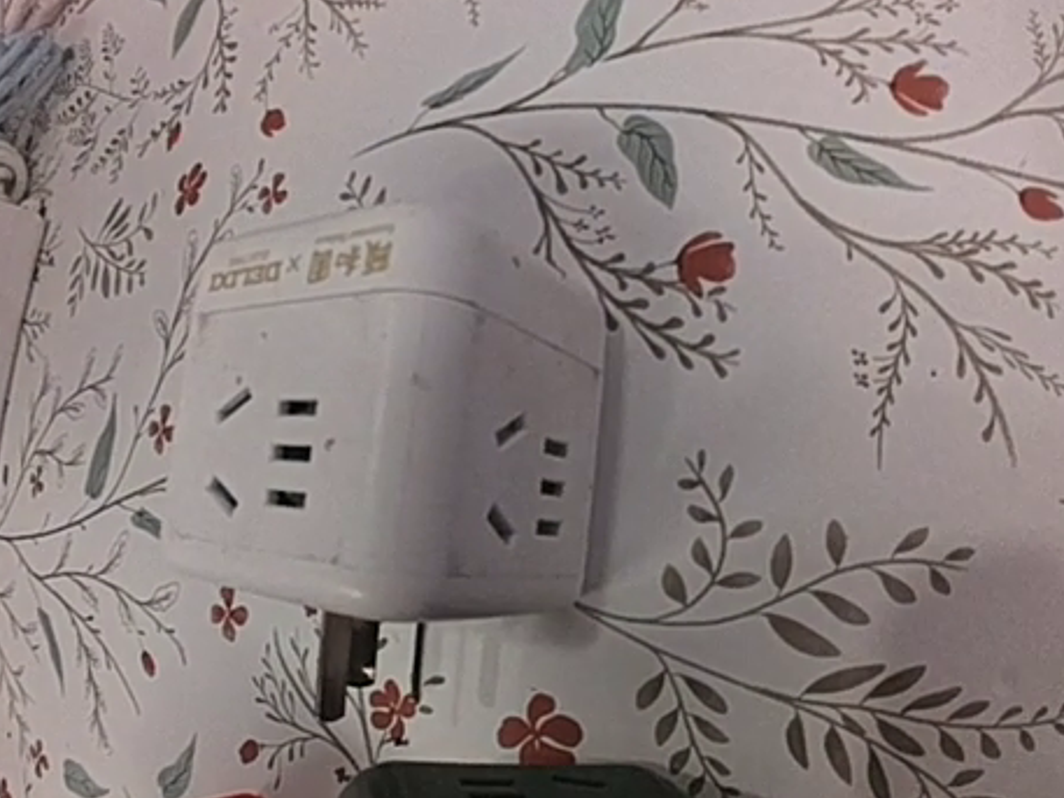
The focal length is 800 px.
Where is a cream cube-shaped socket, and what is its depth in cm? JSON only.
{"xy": [394, 385], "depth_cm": 9.9}
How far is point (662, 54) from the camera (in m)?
0.15
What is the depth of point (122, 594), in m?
0.22
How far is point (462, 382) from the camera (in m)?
0.10
